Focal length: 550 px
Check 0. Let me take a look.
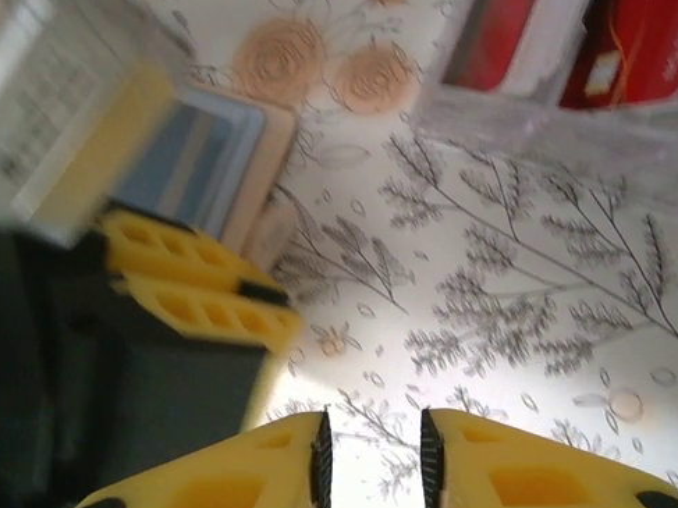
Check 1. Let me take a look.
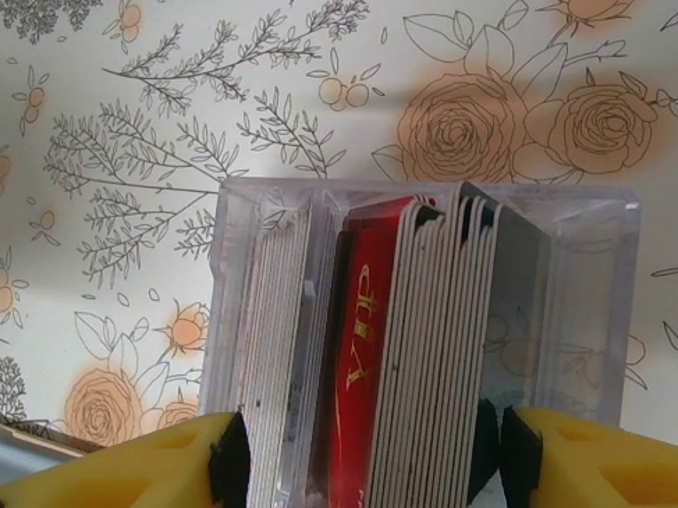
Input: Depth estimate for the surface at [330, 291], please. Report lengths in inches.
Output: 4.8 inches
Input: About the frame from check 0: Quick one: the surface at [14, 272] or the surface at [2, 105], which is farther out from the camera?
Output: The surface at [14, 272]
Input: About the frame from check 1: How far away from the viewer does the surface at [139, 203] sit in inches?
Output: 8.6 inches
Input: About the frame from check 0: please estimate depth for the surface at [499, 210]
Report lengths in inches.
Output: 7.0 inches
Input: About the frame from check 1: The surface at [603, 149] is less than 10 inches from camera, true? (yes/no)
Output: Yes
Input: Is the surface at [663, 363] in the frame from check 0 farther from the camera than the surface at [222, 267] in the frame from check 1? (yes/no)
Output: No
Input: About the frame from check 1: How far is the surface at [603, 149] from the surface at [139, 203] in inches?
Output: 6.7 inches
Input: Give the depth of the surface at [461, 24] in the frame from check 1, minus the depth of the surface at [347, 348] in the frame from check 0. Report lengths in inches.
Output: -1.0 inches
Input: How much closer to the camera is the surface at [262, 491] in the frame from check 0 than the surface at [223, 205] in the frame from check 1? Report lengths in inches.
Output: 5.0 inches
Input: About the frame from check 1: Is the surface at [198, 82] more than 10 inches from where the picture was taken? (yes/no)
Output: No
